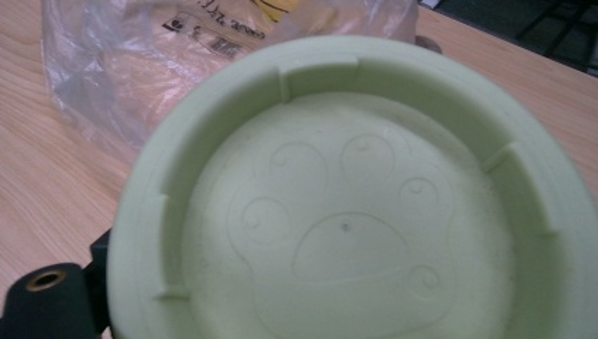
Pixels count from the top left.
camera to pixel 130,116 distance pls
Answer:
10.3 inches
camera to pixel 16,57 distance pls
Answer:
12.0 inches
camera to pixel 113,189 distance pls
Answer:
9.4 inches
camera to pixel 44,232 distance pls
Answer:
8.7 inches
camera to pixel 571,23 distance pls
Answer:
55.5 inches
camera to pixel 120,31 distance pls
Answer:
12.9 inches
